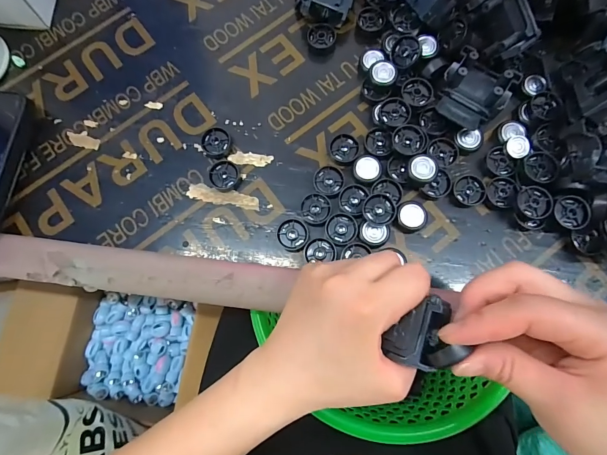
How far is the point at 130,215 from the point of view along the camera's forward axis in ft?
0.893

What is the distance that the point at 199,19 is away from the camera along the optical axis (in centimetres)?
30.9

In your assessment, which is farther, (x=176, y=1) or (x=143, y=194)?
(x=176, y=1)

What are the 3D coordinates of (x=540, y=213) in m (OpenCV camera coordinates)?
(0.172, -0.010, 0.245)

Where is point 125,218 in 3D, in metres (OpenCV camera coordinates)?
(-0.143, -0.007, 0.271)

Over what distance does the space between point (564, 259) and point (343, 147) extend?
188 mm

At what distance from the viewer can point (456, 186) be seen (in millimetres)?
262

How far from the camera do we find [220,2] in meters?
0.312

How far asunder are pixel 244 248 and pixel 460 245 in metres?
0.168

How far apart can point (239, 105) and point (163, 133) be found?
0.226 feet

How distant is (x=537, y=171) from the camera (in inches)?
9.86

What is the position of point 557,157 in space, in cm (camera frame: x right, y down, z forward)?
(19.2, -5.3, 25.4)

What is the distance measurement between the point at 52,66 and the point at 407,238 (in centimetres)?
34.5

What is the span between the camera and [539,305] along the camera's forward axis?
6.25 inches

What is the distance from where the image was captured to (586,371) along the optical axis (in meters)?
0.155

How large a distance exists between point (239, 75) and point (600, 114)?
27.3 centimetres

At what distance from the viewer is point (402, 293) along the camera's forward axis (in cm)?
18.1

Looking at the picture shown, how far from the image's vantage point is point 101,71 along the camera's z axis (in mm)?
299

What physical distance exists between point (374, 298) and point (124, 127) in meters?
0.253

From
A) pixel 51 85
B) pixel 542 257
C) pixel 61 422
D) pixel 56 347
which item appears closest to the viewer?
pixel 542 257

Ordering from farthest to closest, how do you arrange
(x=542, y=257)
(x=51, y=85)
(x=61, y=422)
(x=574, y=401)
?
(x=61, y=422) → (x=51, y=85) → (x=542, y=257) → (x=574, y=401)

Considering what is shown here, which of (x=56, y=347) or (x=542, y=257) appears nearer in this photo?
(x=542, y=257)
